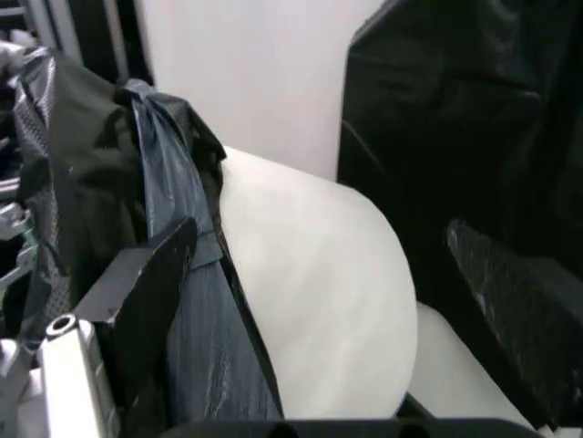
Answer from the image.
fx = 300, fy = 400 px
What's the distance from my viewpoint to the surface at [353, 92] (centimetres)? 34.8 cm
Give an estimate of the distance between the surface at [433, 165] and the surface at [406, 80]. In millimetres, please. 74 mm
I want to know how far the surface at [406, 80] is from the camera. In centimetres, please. 30.9 cm
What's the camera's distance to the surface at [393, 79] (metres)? 0.316 m
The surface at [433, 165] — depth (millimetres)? 319 mm
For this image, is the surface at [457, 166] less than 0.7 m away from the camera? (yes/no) yes
